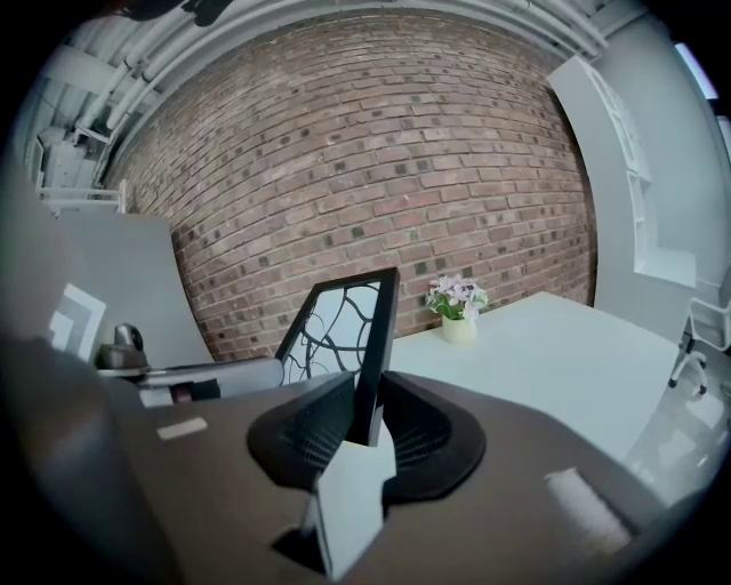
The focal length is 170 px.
Locate a flower pot with one point. Answer in JSON.

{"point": [456, 312]}

Estimate the distance from the camera to pixel (360,235). (Unit: cm) Answer in JSON.

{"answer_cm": 55.4}

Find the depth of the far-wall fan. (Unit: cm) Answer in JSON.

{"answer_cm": null}

